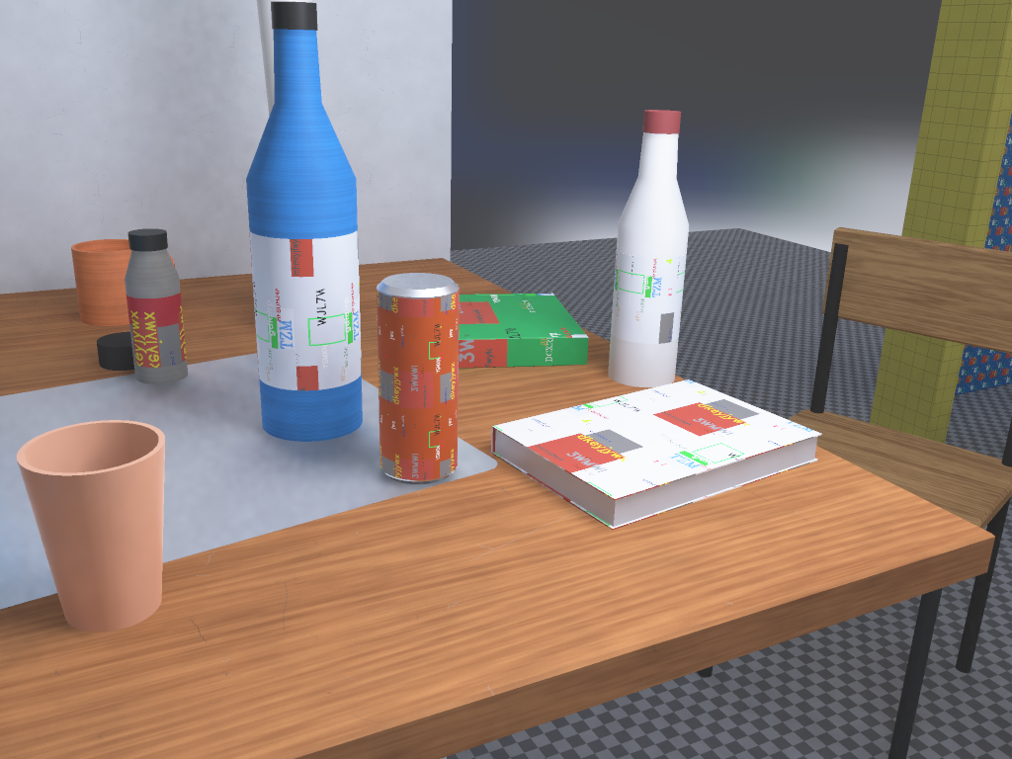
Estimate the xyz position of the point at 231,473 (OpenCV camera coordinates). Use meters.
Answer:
(-0.186, 0.064, 0.631)

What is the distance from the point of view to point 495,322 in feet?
2.929

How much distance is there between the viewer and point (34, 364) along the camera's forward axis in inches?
32.65

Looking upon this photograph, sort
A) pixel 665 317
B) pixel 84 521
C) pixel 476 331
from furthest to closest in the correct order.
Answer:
pixel 476 331 → pixel 665 317 → pixel 84 521

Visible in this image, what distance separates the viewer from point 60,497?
42.6cm

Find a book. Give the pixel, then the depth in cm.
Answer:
[652, 450], 63.6 cm

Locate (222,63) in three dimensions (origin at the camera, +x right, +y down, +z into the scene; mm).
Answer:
(-328, -366, 1080)

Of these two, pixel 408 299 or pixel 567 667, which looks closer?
pixel 567 667

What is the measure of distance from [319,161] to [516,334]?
286 millimetres

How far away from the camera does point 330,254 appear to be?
64.6 cm

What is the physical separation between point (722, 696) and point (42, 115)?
1515 mm

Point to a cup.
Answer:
(100, 518)

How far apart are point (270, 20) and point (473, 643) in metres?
0.649

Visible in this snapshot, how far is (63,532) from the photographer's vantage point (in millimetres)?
435

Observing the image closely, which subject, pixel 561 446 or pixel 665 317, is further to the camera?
pixel 665 317

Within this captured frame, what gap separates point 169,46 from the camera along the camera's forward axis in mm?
1048

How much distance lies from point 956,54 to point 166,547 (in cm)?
271.2

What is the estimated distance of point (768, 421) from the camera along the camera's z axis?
2.266ft

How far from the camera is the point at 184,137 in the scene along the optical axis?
3.561ft
